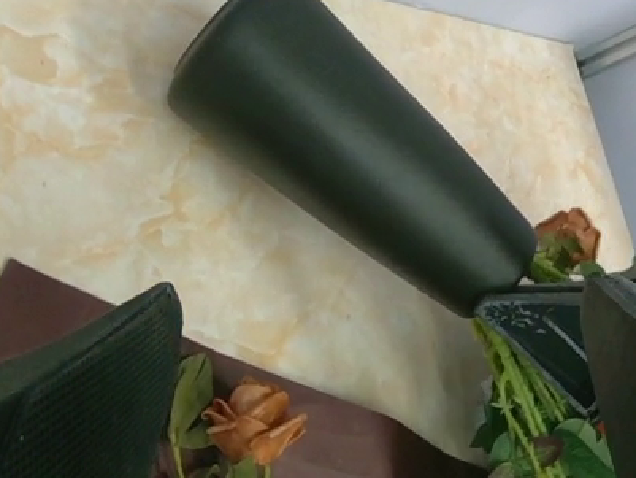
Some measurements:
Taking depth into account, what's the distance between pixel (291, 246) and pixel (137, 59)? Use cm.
~14.0 cm
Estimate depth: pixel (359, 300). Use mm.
Approximately 455 mm.
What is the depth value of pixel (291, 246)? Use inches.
Around 16.9 in.
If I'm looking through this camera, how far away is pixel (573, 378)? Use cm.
It's 36.0 cm away.
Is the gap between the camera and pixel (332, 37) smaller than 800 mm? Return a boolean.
True
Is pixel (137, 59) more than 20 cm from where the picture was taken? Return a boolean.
True
